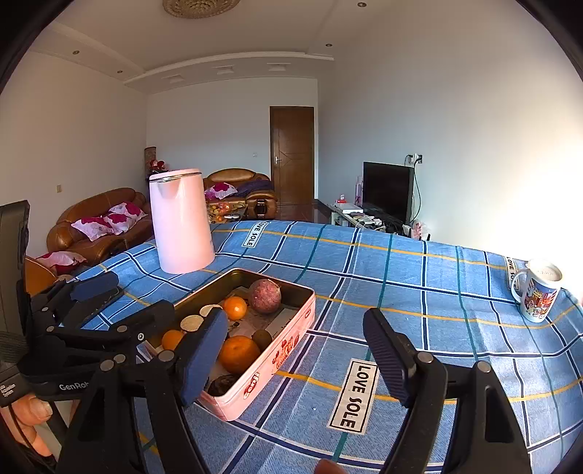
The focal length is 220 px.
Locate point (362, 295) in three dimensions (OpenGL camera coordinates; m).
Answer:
(0.116, -0.075, -0.362)

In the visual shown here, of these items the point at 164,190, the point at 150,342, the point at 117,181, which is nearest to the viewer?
the point at 150,342

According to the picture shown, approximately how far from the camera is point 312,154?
14.024ft

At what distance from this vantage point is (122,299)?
1.085 feet

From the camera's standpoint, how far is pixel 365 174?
2.041m

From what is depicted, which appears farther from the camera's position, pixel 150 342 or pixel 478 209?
pixel 478 209

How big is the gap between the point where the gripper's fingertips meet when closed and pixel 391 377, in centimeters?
6.8

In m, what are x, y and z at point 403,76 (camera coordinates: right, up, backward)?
(0.943, 1.505, -1.312)

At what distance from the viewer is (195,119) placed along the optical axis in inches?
138.79

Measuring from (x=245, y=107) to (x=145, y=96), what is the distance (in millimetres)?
2287

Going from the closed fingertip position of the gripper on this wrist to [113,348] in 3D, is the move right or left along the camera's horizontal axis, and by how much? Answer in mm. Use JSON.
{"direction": "left", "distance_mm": 99}

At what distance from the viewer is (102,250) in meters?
1.446

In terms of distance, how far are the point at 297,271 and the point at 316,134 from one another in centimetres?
441.7

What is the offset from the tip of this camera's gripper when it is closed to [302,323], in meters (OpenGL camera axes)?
(0.010, -0.054, -0.141)

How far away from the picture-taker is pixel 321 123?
3764 mm

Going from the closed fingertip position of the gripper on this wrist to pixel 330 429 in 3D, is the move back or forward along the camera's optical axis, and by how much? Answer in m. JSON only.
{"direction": "forward", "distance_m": 0.028}

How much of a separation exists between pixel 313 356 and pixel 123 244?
91.06 inches

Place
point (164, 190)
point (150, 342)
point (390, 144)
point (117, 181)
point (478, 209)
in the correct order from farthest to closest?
1. point (117, 181)
2. point (390, 144)
3. point (478, 209)
4. point (164, 190)
5. point (150, 342)

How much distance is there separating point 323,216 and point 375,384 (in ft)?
12.069

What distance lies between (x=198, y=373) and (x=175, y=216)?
399 mm

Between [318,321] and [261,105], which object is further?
[261,105]

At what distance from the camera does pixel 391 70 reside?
1433 mm

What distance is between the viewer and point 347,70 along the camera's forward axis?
2.291 metres

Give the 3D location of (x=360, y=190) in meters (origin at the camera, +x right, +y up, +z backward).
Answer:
(0.738, 0.673, -2.338)

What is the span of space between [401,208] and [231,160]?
11.335 feet

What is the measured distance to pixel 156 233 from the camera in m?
0.419
